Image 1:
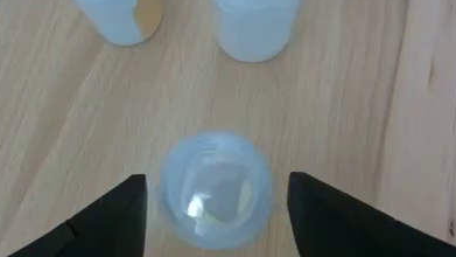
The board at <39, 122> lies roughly 10.2 cm from the fingertips.
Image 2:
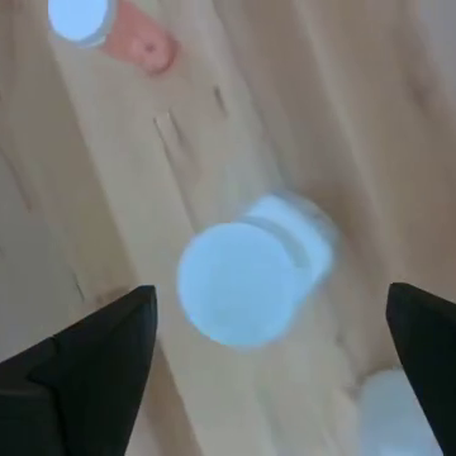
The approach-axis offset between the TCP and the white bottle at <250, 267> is 1.3 cm.
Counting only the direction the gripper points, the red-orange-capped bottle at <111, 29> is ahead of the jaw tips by 7.7 cm.
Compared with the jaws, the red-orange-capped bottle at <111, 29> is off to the left.
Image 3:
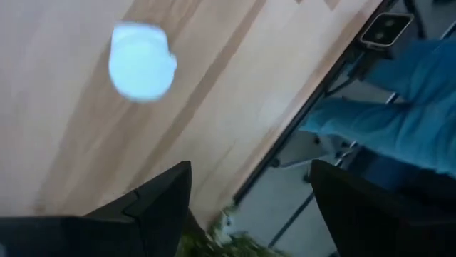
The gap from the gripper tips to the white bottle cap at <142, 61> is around 9.7 cm.
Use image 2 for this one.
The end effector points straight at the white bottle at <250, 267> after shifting 0.5 cm left and 0.4 cm up.
